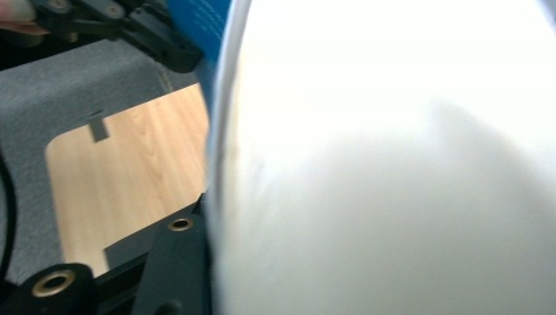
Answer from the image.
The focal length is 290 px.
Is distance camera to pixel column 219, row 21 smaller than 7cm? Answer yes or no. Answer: no
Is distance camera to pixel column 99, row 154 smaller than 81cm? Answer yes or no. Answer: yes
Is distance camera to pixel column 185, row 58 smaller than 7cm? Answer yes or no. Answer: no
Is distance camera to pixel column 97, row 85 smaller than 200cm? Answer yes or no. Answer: yes
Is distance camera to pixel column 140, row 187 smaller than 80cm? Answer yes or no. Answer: yes
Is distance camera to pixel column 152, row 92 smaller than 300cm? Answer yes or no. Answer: yes
